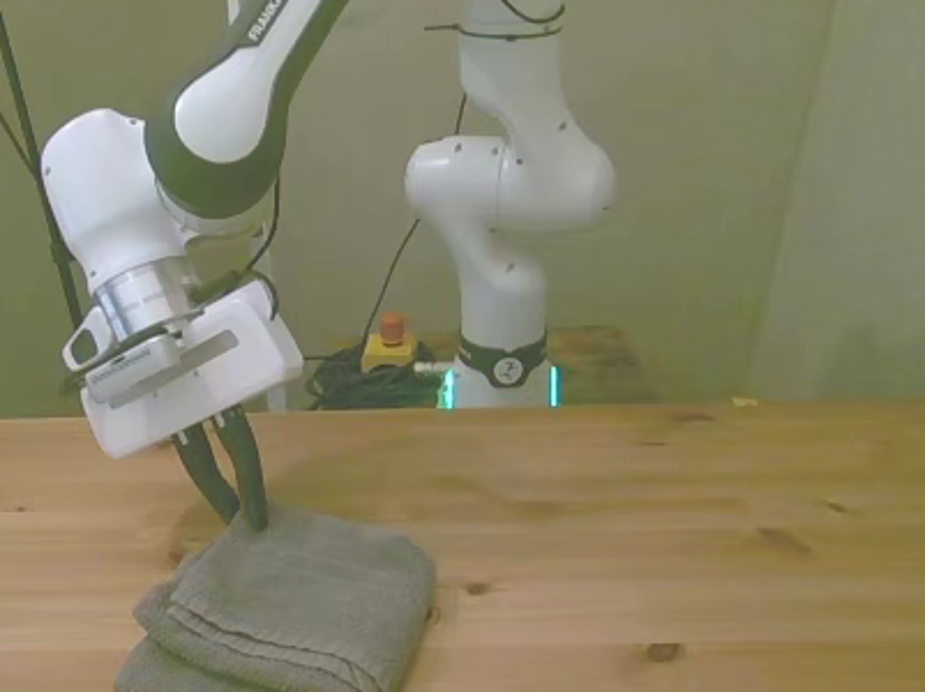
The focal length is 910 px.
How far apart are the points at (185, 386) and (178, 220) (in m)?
0.13
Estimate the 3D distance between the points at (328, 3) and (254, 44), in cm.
6.9
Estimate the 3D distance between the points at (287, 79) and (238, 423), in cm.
25.8
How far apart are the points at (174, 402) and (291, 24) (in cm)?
29.6
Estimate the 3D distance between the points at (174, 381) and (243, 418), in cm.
6.3
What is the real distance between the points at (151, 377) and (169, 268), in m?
0.09
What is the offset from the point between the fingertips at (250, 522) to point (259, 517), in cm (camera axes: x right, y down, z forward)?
1.0, -0.5, -1.8
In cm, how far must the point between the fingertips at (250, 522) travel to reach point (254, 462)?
5.3
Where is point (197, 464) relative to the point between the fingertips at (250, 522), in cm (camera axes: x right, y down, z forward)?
-4.3, -4.8, -0.8
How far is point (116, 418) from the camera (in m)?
0.77
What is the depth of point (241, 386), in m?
0.71
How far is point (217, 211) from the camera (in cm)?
65.4
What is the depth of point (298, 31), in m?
0.66
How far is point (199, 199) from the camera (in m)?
0.65
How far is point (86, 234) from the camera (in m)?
0.70
